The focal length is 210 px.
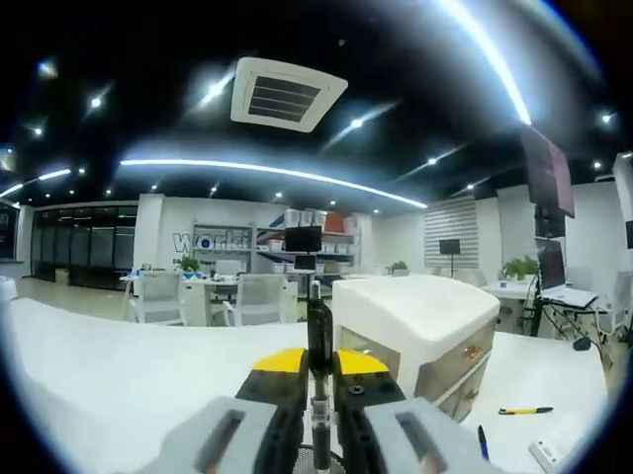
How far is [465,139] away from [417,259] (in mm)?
3530

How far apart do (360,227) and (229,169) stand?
3872 millimetres

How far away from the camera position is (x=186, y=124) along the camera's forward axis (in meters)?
1.998

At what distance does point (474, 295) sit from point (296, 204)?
17.936 ft

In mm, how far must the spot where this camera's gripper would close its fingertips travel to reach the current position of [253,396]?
66

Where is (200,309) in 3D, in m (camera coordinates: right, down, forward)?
(-1.407, 0.676, 2.087)

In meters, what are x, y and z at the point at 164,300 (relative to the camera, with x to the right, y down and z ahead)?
(-1.501, 0.471, 1.560)

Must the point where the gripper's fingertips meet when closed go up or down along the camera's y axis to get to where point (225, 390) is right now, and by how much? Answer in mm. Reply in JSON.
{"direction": "down", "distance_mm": 246}

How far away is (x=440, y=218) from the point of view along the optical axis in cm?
465.6

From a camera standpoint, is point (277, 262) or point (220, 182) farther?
point (277, 262)

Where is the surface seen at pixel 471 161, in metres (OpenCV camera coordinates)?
(2.630, -1.581, 2.690)

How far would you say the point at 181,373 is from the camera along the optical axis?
356 millimetres

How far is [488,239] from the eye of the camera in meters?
3.590

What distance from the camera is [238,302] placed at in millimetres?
1653

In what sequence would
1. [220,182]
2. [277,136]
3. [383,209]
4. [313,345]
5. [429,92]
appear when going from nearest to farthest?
1. [313,345]
2. [429,92]
3. [277,136]
4. [220,182]
5. [383,209]

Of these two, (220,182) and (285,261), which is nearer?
(220,182)

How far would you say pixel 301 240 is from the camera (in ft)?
9.791

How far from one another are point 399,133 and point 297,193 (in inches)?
116.07

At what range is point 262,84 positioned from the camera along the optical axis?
4.199 feet

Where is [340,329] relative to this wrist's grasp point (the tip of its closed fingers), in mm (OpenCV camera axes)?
(28, 50, 132)

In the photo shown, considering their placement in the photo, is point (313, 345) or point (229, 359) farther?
point (229, 359)

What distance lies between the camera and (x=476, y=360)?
191mm

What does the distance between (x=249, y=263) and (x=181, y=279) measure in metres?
2.981

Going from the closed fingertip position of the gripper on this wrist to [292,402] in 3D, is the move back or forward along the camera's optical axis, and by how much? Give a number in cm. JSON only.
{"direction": "back", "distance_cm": 6.3}

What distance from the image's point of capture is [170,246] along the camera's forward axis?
3.966 metres

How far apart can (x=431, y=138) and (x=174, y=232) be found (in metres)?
5.431

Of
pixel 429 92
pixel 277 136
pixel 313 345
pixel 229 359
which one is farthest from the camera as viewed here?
pixel 277 136
